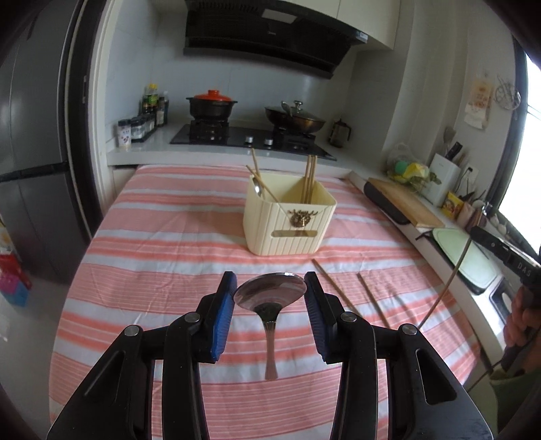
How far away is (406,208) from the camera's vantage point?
0.597m

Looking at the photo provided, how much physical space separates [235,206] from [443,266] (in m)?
0.611

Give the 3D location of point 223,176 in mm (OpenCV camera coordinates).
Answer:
(-151, -159, 675)

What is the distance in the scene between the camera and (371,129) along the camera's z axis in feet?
3.256

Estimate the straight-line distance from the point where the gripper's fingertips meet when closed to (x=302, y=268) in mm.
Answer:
287

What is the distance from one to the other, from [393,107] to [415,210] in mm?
600

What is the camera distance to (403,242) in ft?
1.859

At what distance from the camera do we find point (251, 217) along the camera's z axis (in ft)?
1.324

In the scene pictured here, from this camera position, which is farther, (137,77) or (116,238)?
(137,77)

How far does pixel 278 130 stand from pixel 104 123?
0.826 meters

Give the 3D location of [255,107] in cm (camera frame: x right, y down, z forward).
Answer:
(-8.3, -71.4, 113.5)

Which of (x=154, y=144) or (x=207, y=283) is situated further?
(x=154, y=144)

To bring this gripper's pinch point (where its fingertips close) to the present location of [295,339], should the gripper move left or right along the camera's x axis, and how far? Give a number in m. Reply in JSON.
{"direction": "right", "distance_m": 0.040}

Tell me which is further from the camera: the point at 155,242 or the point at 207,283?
the point at 155,242

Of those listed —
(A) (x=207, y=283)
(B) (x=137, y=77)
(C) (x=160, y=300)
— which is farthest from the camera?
(B) (x=137, y=77)

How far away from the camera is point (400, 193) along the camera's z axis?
0.718 meters

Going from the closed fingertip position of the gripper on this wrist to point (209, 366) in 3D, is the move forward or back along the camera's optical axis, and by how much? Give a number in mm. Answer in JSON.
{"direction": "forward", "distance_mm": 92}

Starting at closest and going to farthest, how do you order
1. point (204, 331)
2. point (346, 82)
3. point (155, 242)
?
point (204, 331), point (155, 242), point (346, 82)

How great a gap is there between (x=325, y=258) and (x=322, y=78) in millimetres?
1220

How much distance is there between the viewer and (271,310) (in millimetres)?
104

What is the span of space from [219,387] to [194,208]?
404mm

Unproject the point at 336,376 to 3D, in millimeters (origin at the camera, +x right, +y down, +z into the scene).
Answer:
(99, 222, 233)

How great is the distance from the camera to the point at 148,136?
770 millimetres

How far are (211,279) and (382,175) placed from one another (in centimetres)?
95.0

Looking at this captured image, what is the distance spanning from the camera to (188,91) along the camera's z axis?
3.207ft

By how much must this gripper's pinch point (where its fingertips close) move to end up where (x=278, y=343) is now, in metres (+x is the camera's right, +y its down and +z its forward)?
(0.015, 0.141, 0.142)

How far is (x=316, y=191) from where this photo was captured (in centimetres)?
45.8
